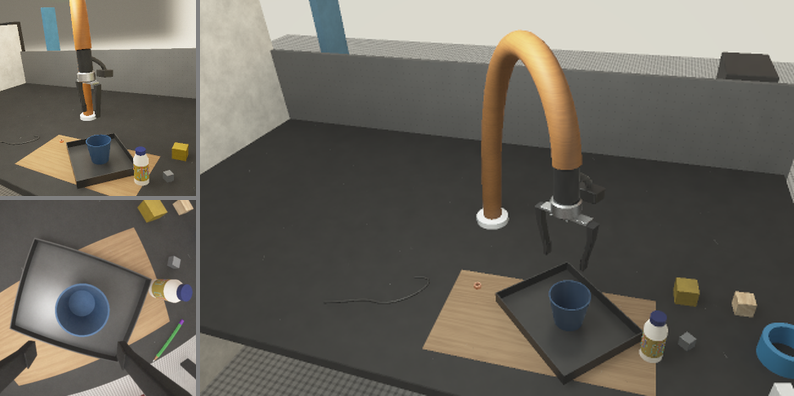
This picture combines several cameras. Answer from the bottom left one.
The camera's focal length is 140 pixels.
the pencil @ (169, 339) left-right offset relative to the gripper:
right 23.5cm
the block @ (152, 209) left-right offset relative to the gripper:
right 15.5cm
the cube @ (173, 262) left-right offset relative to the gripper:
right 21.6cm
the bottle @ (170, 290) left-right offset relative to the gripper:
right 16.3cm
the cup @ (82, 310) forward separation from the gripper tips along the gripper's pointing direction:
17.3cm
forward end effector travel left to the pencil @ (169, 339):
18.3cm
